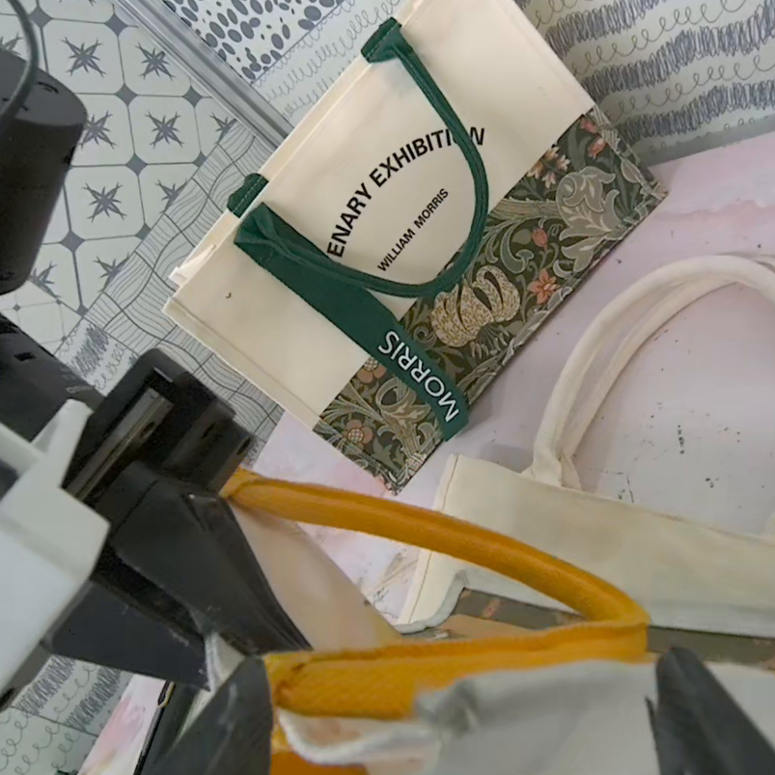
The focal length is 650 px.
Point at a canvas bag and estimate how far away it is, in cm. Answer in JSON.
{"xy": [456, 139], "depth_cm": 49.3}
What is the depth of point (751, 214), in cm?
46.9
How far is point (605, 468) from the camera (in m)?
0.433
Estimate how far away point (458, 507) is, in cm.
47.3
